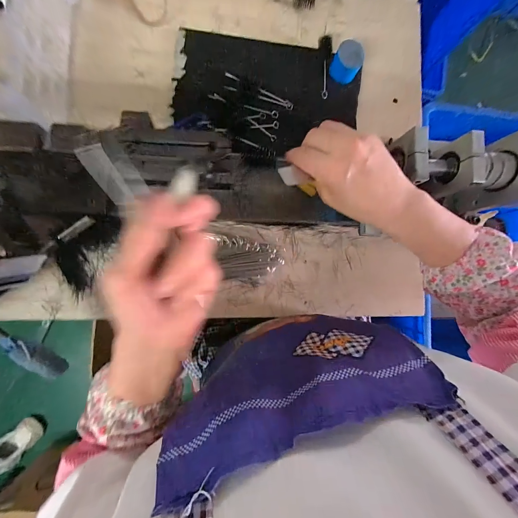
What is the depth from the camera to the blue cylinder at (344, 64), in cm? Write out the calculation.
Edge pixels: (357, 41), (336, 82)
Real span across the line of sight ~ 8.0 cm
Span in pixels = sqrt((357 - 336)**2 + (82 - 41)**2) = 46 px
Focal length ~ 250 px
Distance from the camera = focal length * real span / span in pixels = 250 * 8.0 / 46 = 43.5 cm
